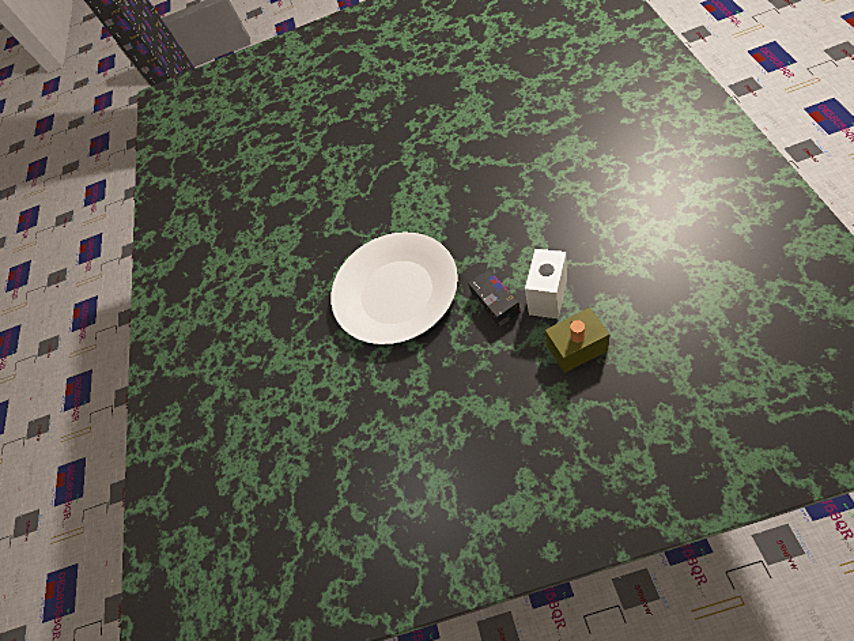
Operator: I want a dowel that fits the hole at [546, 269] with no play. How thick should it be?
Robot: 1 inch.
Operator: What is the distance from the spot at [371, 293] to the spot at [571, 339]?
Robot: 14 inches.
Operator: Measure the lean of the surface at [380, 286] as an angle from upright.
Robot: 90°.
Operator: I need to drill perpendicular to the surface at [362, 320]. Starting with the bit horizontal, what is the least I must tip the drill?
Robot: 68°.
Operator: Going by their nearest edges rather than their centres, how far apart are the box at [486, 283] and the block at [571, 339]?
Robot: 3 inches.
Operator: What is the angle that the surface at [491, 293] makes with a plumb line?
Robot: 90°.
